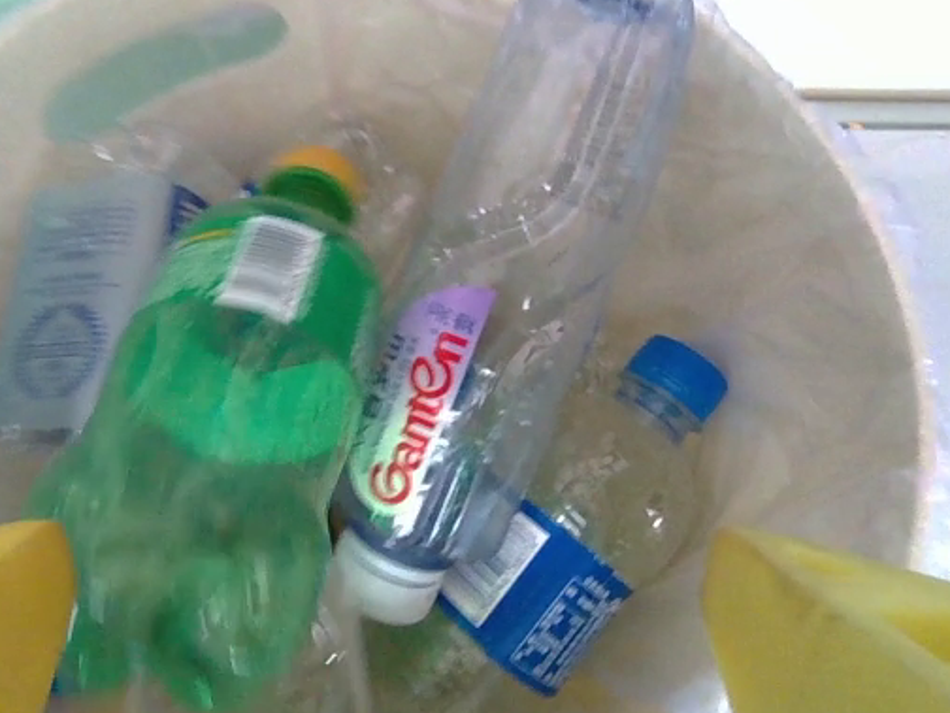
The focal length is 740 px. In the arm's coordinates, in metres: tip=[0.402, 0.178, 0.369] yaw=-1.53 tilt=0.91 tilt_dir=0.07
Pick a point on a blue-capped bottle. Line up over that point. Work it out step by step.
Blue-capped bottle: at (590, 542)
Spot straight below the gripper: (401, 609)
Error right in the image ≈ 0.056 m
Error up in the image ≈ 0.020 m
Image right, in the arm's axes = (cos(yaw), sin(yaw)) = (cos(-1.53), sin(-1.53)) = (0.041, -0.999)
Image up, in the arm's axes = (-sin(yaw), cos(yaw)) = (0.999, 0.041)
Move = error right × image right + error up × image up = 0.056 × (0.041, -0.999) + 0.020 × (0.999, 0.041) = (0.022, -0.055) m
New position = tip + move = (0.402, 0.178) + (0.022, -0.055) = (0.424, 0.123) m
Distance to move = √(0.022² + (-0.055)²) = 0.059 m
Lined up before the move (within 0.02 m)? 0.059 ≥ 0.02, so no
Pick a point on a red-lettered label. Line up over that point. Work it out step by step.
Red-lettered label: at (425, 397)
Spot straight below the gripper: (401, 609)
Error right in the image ≈ 0.006 m
Error up in the image ≈ 0.048 m
Image right, in the arm's axes = (cos(yaw), sin(yaw)) = (cos(-1.53), sin(-1.53)) = (0.041, -0.999)
Image up, in the arm's axes = (-sin(yaw), cos(yaw)) = (0.999, 0.041)
Move = error right × image right + error up × image up = 0.006 × (0.041, -0.999) + 0.048 × (0.999, 0.041) = (0.048, -0.004) m
New position = tip + move = (0.402, 0.178) + (0.048, -0.004) = (0.450, 0.174) m
Distance to move = √(0.048² + (-0.004)²) = 0.048 m
Lined up before the move (within 0.02 m)? 0.048 ≥ 0.02, so no
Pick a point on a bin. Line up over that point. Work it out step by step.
Bin: at (864, 287)
Spot straight below the gripper: (401, 609)
Error right in the image ≈ 0.109 m
Error up in the image ≈ 0.067 m
Image right, in the arm's axes = (cos(yaw), sin(yaw)) = (cos(-1.53), sin(-1.53)) = (0.041, -0.999)
Image up, in the arm's axes = (-sin(yaw), cos(yaw)) = (0.999, 0.041)
Move = error right × image right + error up × image up = 0.109 × (0.041, -0.999) + 0.067 × (0.999, 0.041) = (0.071, -0.106) m
New position = tip + move = (0.402, 0.178) + (0.071, -0.106) = (0.473, 0.072) m
Distance to move = √(0.071² + (-0.106)²) = 0.128 m
Lined up before the move (within 0.02 m)? 0.128 ≥ 0.02, so no
